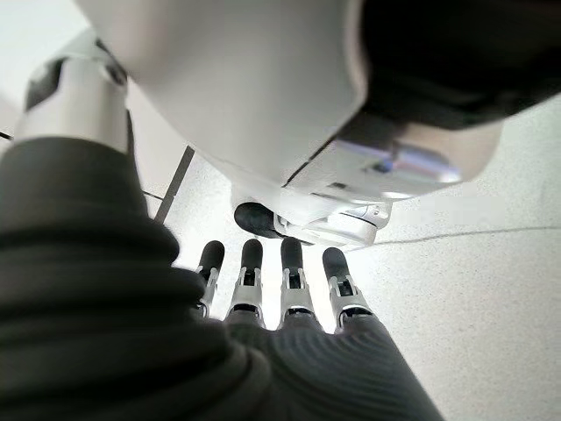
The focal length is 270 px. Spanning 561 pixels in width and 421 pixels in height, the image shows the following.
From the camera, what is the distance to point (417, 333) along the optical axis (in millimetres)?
578

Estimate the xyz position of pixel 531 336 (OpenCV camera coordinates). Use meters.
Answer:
(0.571, 0.299, 0.593)

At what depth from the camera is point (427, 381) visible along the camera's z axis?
0.565m

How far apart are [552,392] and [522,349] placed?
0.344ft

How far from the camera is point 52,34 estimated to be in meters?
0.234

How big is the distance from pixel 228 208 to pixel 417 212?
1.379 ft

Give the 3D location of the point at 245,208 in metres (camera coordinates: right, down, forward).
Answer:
(-0.034, 0.029, 0.588)

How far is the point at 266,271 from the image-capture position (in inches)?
22.77

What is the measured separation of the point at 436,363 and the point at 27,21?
79.9cm

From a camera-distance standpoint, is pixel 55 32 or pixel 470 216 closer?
pixel 55 32

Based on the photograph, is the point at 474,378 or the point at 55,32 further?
the point at 474,378

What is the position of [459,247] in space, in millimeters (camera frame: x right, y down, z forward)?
(434, 116, 615)

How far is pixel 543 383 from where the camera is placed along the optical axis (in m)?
0.577

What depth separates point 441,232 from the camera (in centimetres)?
61.6

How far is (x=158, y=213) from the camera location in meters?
0.539

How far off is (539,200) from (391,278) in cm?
40.4

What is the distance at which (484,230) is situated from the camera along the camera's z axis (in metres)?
0.625

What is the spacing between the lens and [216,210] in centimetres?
59.3

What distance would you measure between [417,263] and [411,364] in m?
0.200

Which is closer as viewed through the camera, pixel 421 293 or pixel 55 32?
pixel 55 32

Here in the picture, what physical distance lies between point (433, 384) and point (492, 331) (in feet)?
0.558
